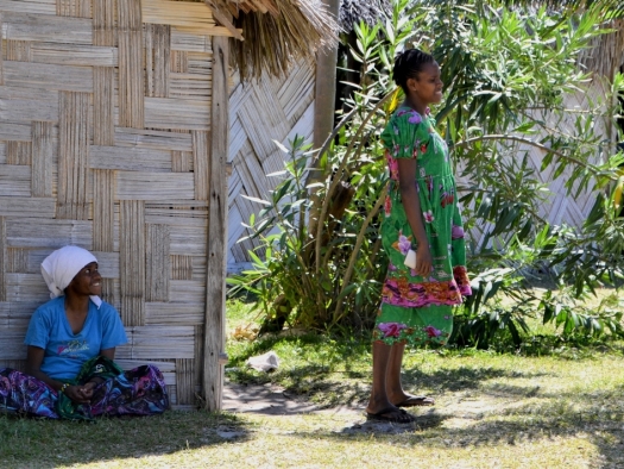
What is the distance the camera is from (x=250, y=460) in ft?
24.4

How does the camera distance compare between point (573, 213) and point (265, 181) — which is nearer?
point (265, 181)

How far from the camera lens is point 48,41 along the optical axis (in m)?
8.88

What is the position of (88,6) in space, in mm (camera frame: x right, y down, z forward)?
(-1020, -1039, 8964)

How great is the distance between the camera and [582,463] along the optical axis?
23.9 ft

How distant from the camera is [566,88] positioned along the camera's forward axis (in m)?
12.2

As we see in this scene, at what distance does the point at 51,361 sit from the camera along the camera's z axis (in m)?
8.95

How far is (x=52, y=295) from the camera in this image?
29.7ft

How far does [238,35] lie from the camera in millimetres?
9319

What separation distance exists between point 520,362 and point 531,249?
0.97m

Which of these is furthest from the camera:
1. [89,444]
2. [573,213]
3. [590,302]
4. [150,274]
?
[573,213]

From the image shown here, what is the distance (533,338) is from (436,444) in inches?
216

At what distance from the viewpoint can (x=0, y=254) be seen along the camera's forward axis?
8938 mm

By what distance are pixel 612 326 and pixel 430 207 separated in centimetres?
517

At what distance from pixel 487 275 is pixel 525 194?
0.58 m

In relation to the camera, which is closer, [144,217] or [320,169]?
[144,217]

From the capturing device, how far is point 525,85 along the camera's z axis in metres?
11.3

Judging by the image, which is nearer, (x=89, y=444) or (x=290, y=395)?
(x=89, y=444)

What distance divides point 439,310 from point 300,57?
86.8 inches

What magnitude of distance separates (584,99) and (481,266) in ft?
29.1

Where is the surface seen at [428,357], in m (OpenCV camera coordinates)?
(0.73, 0.77, 12.29)

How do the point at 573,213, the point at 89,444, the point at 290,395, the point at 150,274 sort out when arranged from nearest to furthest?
the point at 89,444
the point at 150,274
the point at 290,395
the point at 573,213

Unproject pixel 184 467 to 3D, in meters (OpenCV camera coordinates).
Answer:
(-0.47, 0.86, 7.25)
